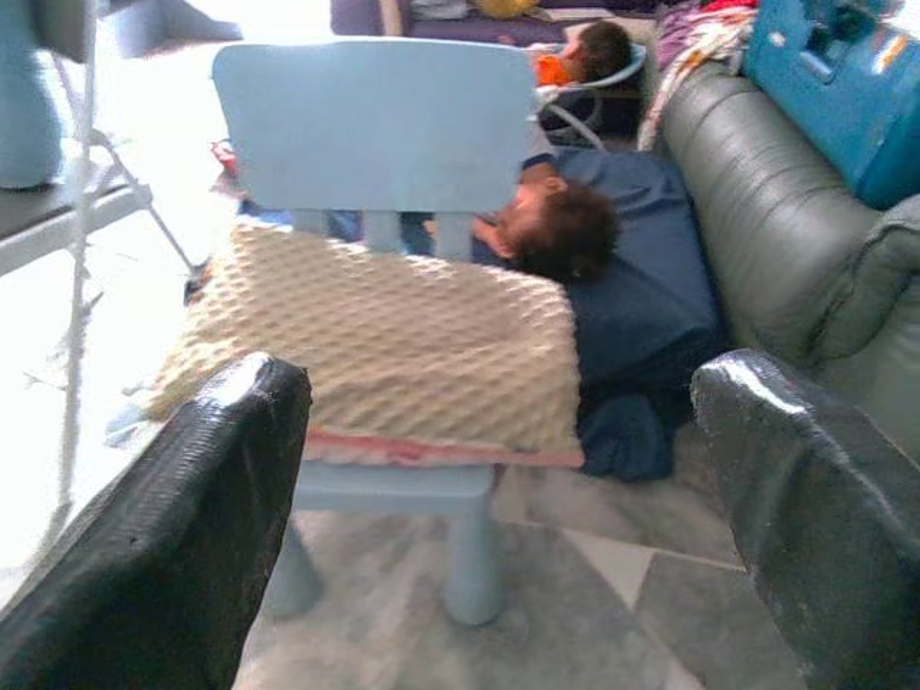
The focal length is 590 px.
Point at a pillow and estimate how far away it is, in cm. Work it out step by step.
Position in the image: (439, 360)
Opposite edges: (186, 322), (577, 395)
Size in the image = √((577 - 186)² + (395 - 322)²) = 398 px
Actual size ≈ 41.2 cm
Depth = focal length · actual size / size in the image = 590 · 41.2 / 398 = 61.1 cm
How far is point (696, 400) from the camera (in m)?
0.104
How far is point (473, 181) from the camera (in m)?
0.689
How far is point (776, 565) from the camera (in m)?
0.078
